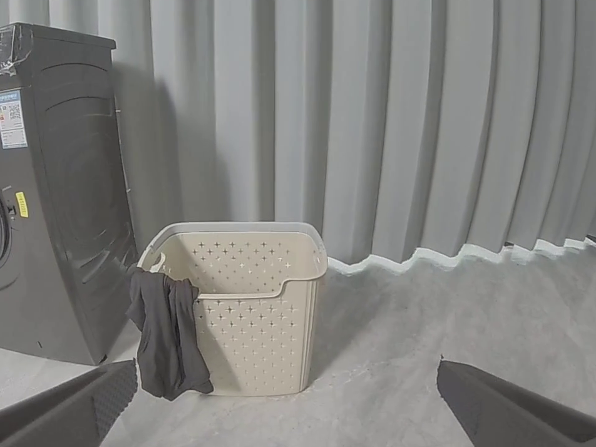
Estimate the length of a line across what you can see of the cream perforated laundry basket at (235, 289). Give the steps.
Real span ~ 42.6 cm
Opposite edges: (235, 223), (235, 395)
Span in pixels = 395 - 223 = 172 px
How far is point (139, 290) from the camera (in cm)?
56.8
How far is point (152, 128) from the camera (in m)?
1.11
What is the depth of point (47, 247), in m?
0.62
